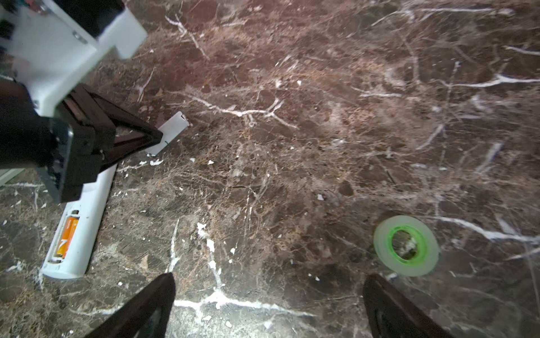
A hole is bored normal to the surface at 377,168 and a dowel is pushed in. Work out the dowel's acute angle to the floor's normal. Approximately 0°.
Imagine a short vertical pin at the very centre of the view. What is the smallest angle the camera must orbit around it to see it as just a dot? Approximately 23°.
